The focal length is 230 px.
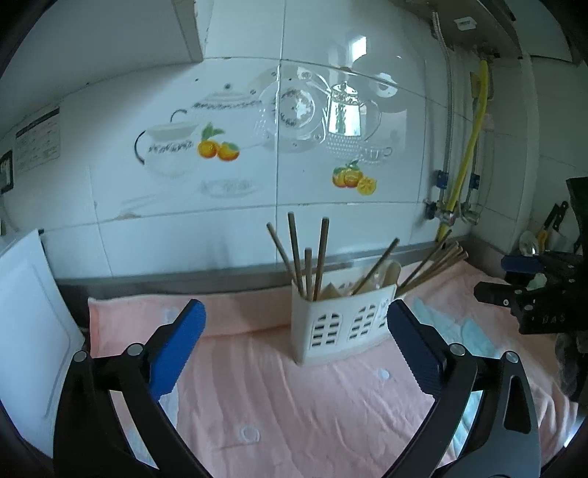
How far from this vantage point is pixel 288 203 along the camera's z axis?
0.384 metres

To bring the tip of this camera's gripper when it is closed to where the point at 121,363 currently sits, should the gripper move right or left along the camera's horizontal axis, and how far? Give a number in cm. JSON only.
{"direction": "left", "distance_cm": 6.2}

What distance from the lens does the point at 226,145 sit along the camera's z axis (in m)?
0.314

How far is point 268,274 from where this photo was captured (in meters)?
0.399

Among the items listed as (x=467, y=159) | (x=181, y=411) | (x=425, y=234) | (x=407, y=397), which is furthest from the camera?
(x=425, y=234)

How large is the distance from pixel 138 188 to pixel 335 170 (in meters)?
0.336

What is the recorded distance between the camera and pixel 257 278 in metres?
0.394

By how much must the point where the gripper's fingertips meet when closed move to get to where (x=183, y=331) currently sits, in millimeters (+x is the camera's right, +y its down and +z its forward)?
(-49, 5, -47)

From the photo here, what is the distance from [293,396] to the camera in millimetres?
273

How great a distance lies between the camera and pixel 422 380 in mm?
65

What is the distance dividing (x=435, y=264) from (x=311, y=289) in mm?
199

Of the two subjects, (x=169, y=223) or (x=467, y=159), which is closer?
(x=169, y=223)

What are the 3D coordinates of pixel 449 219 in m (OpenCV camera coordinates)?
(0.350, -0.042, 0.431)

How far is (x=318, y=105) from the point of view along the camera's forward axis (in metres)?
0.330

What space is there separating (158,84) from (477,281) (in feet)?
2.789

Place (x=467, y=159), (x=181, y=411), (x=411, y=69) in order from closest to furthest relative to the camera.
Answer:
1. (x=181, y=411)
2. (x=411, y=69)
3. (x=467, y=159)

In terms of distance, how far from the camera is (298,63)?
29.1 centimetres

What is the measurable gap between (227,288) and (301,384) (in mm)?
206

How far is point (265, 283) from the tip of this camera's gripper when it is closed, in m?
0.278

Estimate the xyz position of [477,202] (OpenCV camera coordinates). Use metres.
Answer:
(0.596, -0.118, 0.562)

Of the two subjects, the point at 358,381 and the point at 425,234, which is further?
the point at 425,234

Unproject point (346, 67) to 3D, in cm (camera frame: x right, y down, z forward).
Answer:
(9.0, -30.4, 31.2)

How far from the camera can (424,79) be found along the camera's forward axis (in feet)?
1.173

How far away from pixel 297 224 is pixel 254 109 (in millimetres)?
211

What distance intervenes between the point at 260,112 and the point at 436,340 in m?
0.353

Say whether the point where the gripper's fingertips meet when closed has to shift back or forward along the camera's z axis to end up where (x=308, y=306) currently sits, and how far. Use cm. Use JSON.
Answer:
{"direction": "forward", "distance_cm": 14.7}

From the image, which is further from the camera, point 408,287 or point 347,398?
point 408,287
